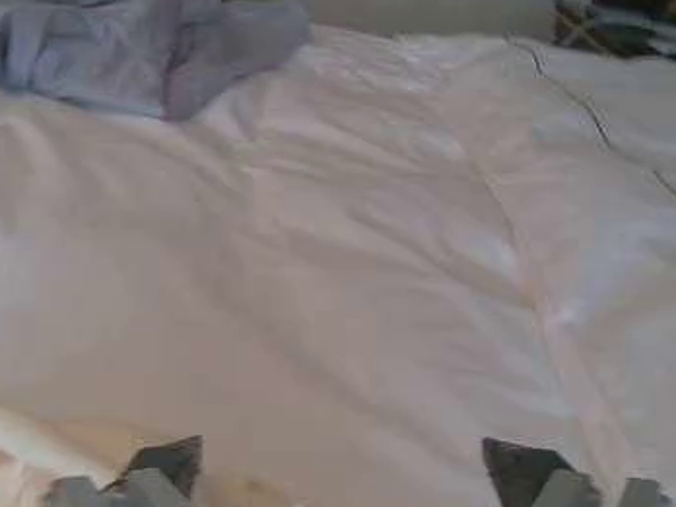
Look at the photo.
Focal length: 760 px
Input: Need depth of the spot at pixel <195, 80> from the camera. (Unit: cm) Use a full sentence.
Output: The camera depth at the spot at pixel <195, 80> is 96.1 cm.
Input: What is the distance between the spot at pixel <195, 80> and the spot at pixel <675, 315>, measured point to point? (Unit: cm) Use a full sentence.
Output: The distance from the spot at pixel <195, 80> to the spot at pixel <675, 315> is 63.3 cm.
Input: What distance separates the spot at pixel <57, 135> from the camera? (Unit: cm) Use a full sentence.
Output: The spot at pixel <57, 135> sits 79.5 cm from the camera.
